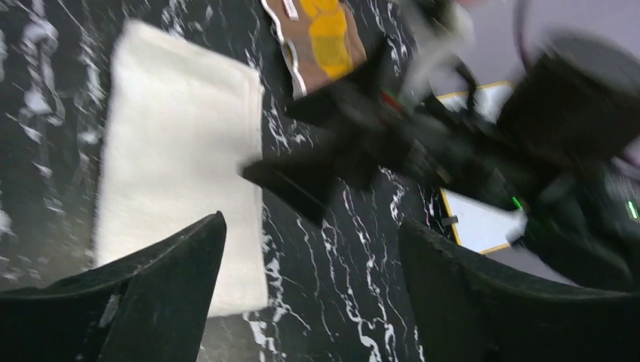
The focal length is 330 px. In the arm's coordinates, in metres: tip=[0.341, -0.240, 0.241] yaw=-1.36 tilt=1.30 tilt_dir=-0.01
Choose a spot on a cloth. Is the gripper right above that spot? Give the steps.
Cloth: pixel (314, 23)
Where the gripper would land: (173, 266)
Gap right in the image ≈ 0.144 m
Gap up in the image ≈ 0.374 m
Image right, in the arm's axes = (cos(yaw), sin(yaw)) = (cos(-1.36), sin(-1.36)) = (0.209, -0.978)
Image up, in the arm's axes = (-sin(yaw), cos(yaw)) = (0.978, 0.209)
Move = gap right × image right + gap up × image up = 0.144 × (0.209, -0.978) + 0.374 × (0.978, 0.209) = (0.396, -0.063) m
Target = tip + move = (0.341, -0.240) + (0.396, -0.063) = (0.737, -0.303) m
Length of the move = √(0.396² + (-0.063)²) = 0.401 m
Lined up (within 0.02 m)? 0.401 ≥ 0.02, so no
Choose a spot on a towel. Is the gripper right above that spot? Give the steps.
Towel: pixel (185, 103)
Where the gripper would land: (173, 266)
Gap right in the image ≈ -0.017 m, after correcting for the viewing angle (in raw pixels, the point is right of the landing spot)
Gap up in the image ≈ 0.172 m
Image right, in the arm's axes = (cos(yaw), sin(yaw)) = (cos(-1.36), sin(-1.36)) = (0.209, -0.978)
Image up, in the arm's axes = (-sin(yaw), cos(yaw)) = (0.978, 0.209)
Move = gap right × image right + gap up × image up = -0.017 × (0.209, -0.978) + 0.172 × (0.978, 0.209) = (0.165, 0.053) m
Target = tip + move = (0.341, -0.240) + (0.165, 0.053) = (0.506, -0.187) m
Length of the move = √(0.165² + 0.053²) = 0.173 m
Lined up (within 0.02 m)? 0.173 ≥ 0.02, so no
